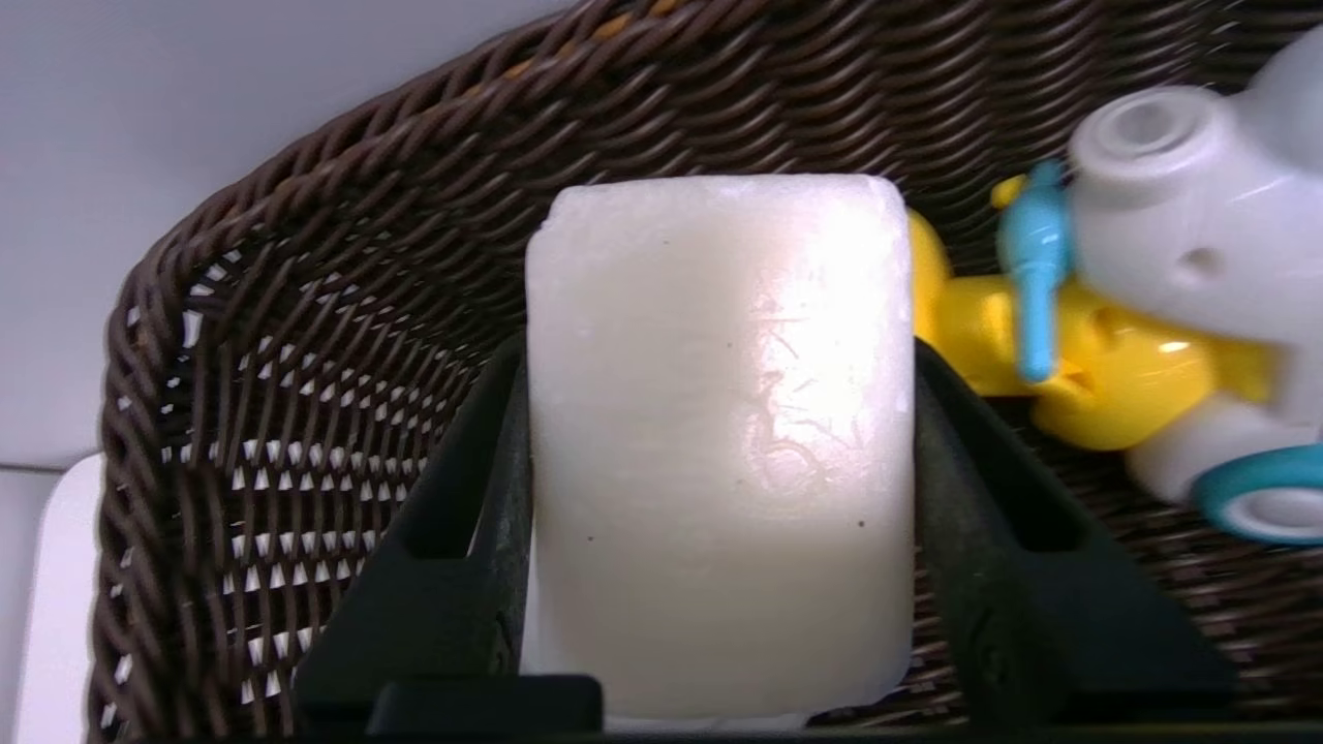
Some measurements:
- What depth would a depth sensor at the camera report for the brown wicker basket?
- 17.1 centimeters.
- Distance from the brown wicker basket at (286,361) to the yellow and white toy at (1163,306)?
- 19.1 centimeters.
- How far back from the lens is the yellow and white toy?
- 11.2 centimeters.
